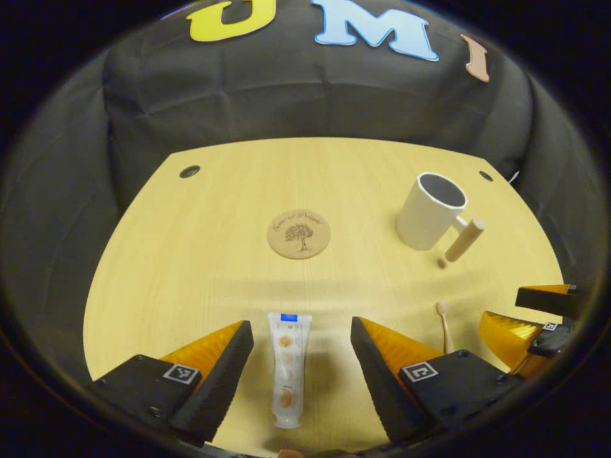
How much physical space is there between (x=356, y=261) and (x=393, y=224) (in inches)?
4.60

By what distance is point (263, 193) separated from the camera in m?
0.402

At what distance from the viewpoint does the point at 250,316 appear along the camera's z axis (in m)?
0.236

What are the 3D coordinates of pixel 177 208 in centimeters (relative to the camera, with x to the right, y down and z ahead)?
(-27.2, -5.0, 37.3)

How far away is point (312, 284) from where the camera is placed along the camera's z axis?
10.64 inches

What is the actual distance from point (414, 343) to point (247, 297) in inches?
8.64

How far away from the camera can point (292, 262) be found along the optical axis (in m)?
0.294

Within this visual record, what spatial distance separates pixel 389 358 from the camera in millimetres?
81

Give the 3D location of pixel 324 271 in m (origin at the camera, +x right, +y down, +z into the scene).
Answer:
(0.027, 0.069, 0.284)

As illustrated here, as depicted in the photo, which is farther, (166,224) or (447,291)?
(166,224)

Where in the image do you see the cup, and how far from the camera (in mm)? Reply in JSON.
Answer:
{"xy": [430, 211], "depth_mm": 243}

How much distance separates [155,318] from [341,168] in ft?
1.688

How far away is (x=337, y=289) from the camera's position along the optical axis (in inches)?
10.43

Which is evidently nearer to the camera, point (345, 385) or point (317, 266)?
point (345, 385)

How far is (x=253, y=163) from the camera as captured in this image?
487mm

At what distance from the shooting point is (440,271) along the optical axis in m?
0.276

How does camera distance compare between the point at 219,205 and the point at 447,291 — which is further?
the point at 219,205

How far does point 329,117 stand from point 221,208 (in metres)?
0.499
